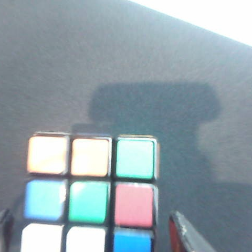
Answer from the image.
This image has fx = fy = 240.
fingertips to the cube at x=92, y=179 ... 1.5cm
